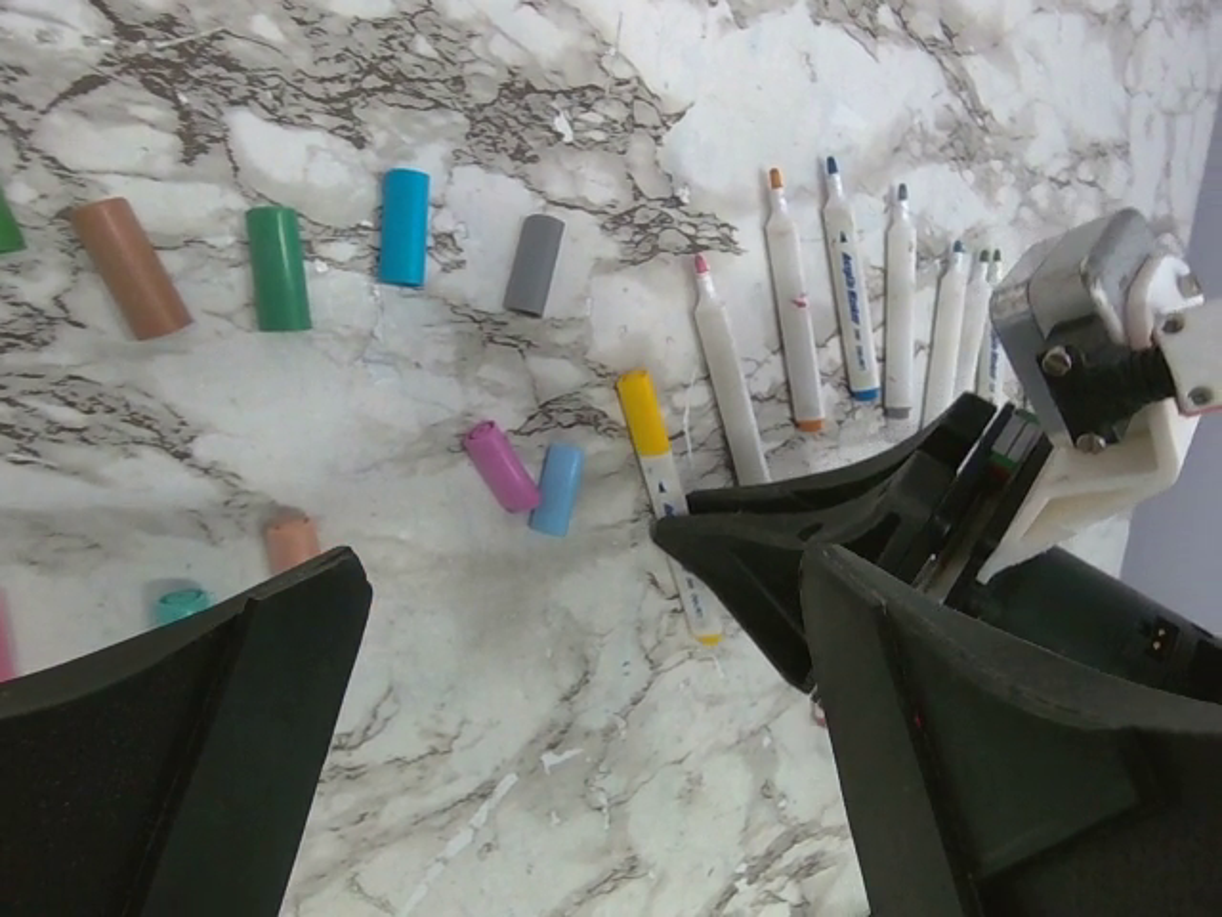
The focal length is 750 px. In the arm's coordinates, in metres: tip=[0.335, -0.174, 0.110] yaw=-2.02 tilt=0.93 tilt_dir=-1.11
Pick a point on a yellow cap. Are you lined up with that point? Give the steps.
Yellow cap: at (646, 428)
Spot straight below the gripper: (386, 484)
Offset right in the image ≈ 0.096 m
Offset up in the image ≈ 0.008 m
Image right, in the arm's axes = (cos(yaw), sin(yaw)) = (cos(-2.02), sin(-2.02)) = (-0.434, -0.901)
Image up, in the arm's axes = (-sin(yaw), cos(yaw)) = (0.901, -0.434)
Move = offset right × image right + offset up × image up = 0.096 × (-0.434, -0.901) + 0.008 × (0.901, -0.434) = (-0.034, -0.090) m
Goal = tip + move = (0.335, -0.174) + (-0.034, -0.090) = (0.301, -0.264) m
Length of the move = √((-0.034)² + (-0.090)²) = 0.096 m
Lined up (within 0.02 m)? 0.096 ≥ 0.02, so no
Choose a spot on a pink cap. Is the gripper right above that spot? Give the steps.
Pink cap: at (489, 449)
Spot straight below the gripper: (386, 484)
Offset right in the image ≈ 0.031 m
Offset up in the image ≈ 0.008 m
Image right, in the arm's axes = (cos(yaw), sin(yaw)) = (cos(-2.02), sin(-2.02)) = (-0.434, -0.901)
Image up, in the arm's axes = (-sin(yaw), cos(yaw)) = (0.901, -0.434)
Move = offset right × image right + offset up × image up = 0.031 × (-0.434, -0.901) + 0.008 × (0.901, -0.434) = (-0.006, -0.031) m
Goal = tip + move = (0.335, -0.174) + (-0.006, -0.031) = (0.329, -0.205) m
Length of the move = √((-0.006)² + (-0.031)²) = 0.032 m
Lined up (within 0.02 m)? 0.032 ≥ 0.02, so no
